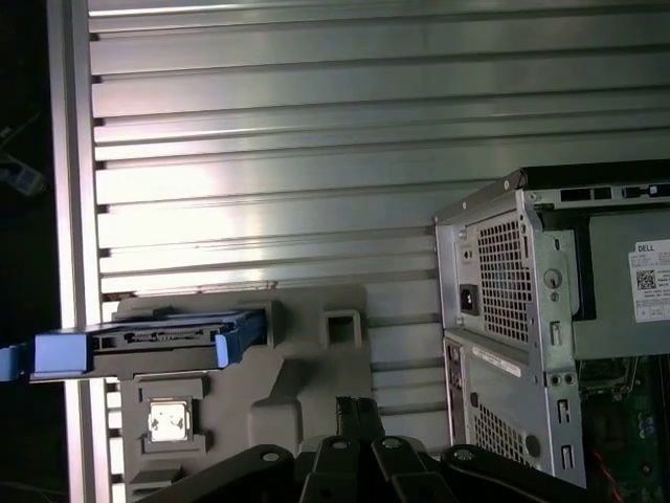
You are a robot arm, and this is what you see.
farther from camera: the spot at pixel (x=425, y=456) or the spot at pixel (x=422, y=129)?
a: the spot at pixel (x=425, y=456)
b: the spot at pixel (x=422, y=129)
b

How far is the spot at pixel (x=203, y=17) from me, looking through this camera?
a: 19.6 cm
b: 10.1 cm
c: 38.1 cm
c

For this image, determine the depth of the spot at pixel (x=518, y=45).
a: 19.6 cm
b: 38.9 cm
b

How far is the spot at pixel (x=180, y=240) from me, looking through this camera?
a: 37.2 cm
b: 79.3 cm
a

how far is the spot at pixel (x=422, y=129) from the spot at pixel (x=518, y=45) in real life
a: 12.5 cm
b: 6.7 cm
a

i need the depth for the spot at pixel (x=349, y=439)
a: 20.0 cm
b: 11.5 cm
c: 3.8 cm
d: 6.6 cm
b

